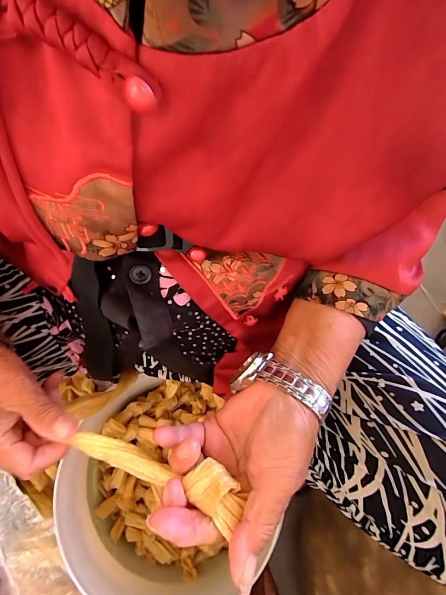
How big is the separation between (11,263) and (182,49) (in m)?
0.307

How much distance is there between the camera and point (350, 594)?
36.9 centimetres

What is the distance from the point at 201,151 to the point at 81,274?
0.138 metres

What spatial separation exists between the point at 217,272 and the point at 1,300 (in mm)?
233

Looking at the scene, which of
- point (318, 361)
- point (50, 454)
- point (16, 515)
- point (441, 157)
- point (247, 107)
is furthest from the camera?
point (16, 515)

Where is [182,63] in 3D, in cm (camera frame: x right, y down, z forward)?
(-1.3, -7.6, 10.1)

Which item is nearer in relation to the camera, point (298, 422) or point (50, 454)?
point (298, 422)

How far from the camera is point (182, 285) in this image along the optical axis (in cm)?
22.2

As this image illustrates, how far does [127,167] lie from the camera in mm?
129

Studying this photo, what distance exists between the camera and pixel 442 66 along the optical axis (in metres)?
0.133

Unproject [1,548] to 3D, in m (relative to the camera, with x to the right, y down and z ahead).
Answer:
(-0.293, 0.332, 0.412)

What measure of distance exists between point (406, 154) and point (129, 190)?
0.475 feet

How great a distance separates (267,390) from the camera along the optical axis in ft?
0.729

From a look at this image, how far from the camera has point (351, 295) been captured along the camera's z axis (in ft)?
0.770

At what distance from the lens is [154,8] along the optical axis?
93 mm

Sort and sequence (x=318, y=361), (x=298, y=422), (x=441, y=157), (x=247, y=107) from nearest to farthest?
(x=247, y=107)
(x=441, y=157)
(x=298, y=422)
(x=318, y=361)

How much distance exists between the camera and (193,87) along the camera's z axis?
106 mm

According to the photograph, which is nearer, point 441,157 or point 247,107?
point 247,107

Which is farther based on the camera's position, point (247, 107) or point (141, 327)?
point (141, 327)

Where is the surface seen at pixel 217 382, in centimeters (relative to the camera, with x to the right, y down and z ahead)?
(-0.6, 9.1, 33.2)

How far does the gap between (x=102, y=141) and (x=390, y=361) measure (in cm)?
25.9

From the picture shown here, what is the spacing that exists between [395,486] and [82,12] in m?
0.312

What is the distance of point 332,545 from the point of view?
17.22 inches
